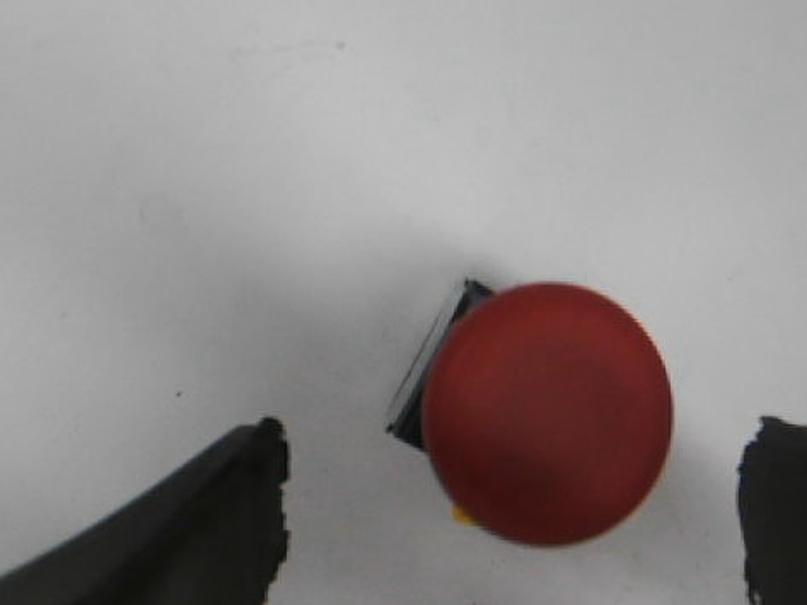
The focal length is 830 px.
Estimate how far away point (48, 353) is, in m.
0.180
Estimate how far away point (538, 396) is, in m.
0.124
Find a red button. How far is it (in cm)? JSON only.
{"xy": [546, 394], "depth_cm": 12.4}
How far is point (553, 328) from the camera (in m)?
0.125
